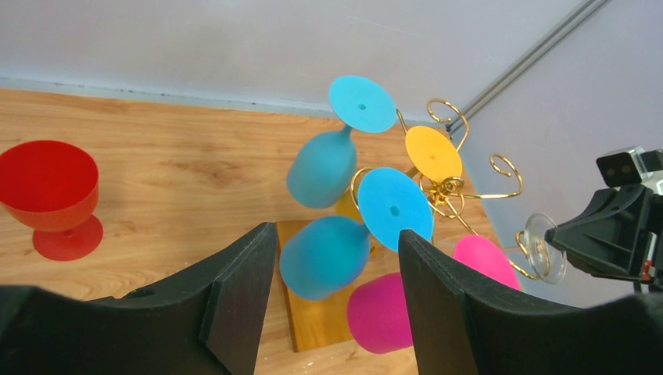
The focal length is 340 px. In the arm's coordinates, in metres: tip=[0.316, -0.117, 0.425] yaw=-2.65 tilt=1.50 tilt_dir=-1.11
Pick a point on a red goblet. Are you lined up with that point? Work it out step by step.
Red goblet: at (49, 172)
Spot straight below the gripper: (206, 361)
Gap right in the picture: about -0.220 m
Gap up in the picture: about 0.152 m
Picture right, in the arm's axes = (cos(yaw), sin(yaw)) = (cos(-2.65), sin(-2.65)) = (-0.882, -0.472)
Picture up, in the arm's axes = (-sin(yaw), cos(yaw)) = (0.472, -0.882)
Move = gap right * picture right + gap up * picture up = -0.220 * (-0.882, -0.472) + 0.152 * (0.472, -0.882) = (0.266, -0.030) m
Target = tip + move = (0.316, -0.117) + (0.266, -0.030) = (0.582, -0.147) m
Distance to move = sqrt(0.266^2 + (-0.030)^2) = 0.268 m
Lined up (within 0.02 m)? 0.268 >= 0.02, so no
